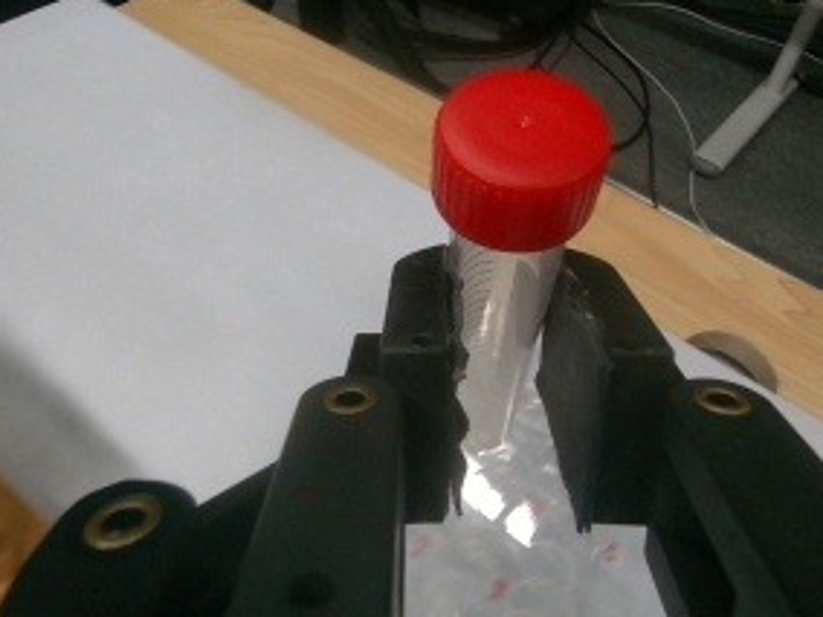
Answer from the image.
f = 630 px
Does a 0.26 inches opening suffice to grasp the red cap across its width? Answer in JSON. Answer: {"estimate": false}
